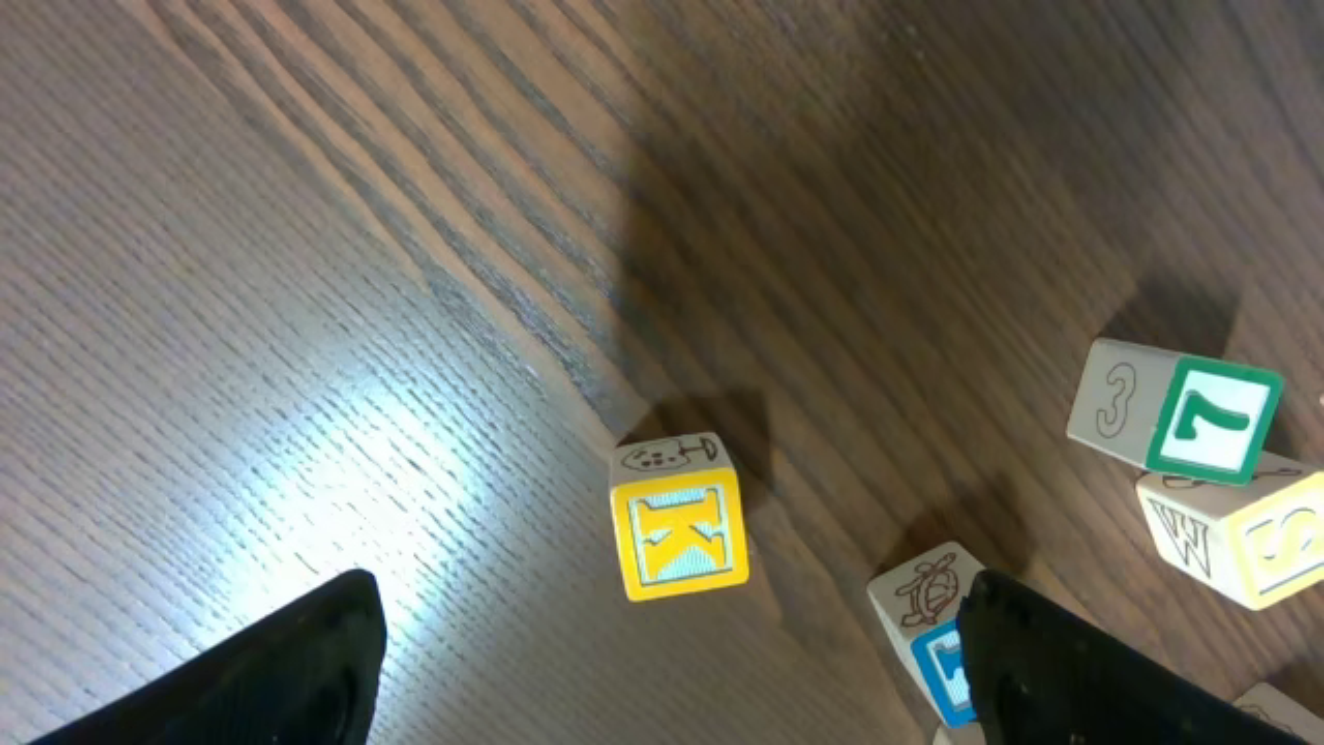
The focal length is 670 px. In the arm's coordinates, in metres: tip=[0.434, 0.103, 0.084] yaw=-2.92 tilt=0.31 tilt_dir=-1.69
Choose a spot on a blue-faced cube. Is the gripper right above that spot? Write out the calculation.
Blue-faced cube: pixel (936, 634)
Spot straight below the gripper: (634, 472)
Gap right in the image ≈ 0.075 m
Gap up in the image ≈ -0.044 m
Image right, in the arm's axes = (cos(yaw), sin(yaw)) = (cos(-2.92), sin(-2.92)) = (-0.976, -0.220)
Image up, in the arm's axes = (-sin(yaw), cos(yaw)) = (0.220, -0.976)
Move = gap right × image right + gap up × image up = 0.075 × (-0.976, -0.220) + (-0.044) × (0.220, -0.976) = (-0.083, 0.026) m
Target = tip + move = (0.434, 0.103) + (-0.083, 0.026) = (0.351, 0.129) m
Length of the move = √((-0.083)² + 0.026²) = 0.087 m
Lined up (within 0.02 m)? 0.087 ≥ 0.02, so no
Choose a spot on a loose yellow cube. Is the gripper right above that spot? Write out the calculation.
Loose yellow cube: pixel (679, 541)
Spot straight below the gripper: (634, 472)
Gap right in the image ≈ 0.010 m
Gap up in the image ≈ -0.016 m
Image right, in the arm's axes = (cos(yaw), sin(yaw)) = (cos(-2.92), sin(-2.92)) = (-0.976, -0.220)
Image up, in the arm's axes = (-sin(yaw), cos(yaw)) = (0.220, -0.976)
Move = gap right × image right + gap up × image up = 0.010 × (-0.976, -0.220) + (-0.016) × (0.220, -0.976) = (-0.013, 0.013) m
Target = tip + move = (0.434, 0.103) + (-0.013, 0.013) = (0.421, 0.116) m
Length of the move = √((-0.013)² + 0.013²) = 0.018 m
Lined up (within 0.02 m)? 0.018 < 0.02, so yes
